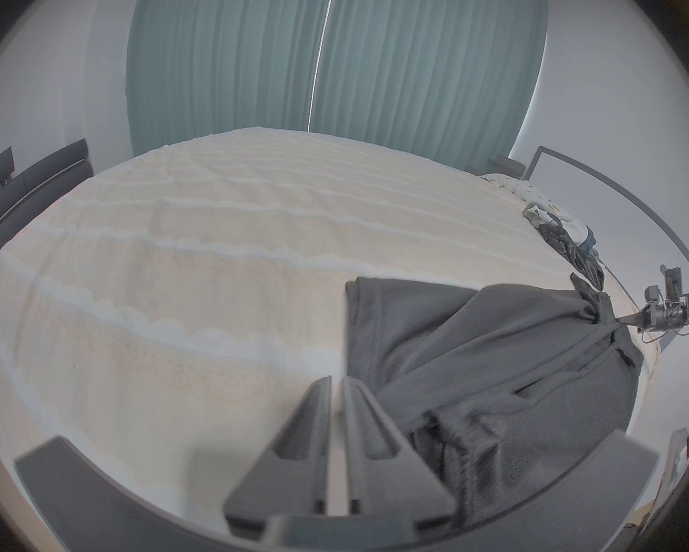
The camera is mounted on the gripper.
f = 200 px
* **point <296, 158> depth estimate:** 0.39 meters.
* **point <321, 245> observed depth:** 0.17 meters.
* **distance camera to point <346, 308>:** 0.12 meters.
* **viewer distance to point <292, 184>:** 0.26 meters.
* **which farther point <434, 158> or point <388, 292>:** Point <434, 158>.
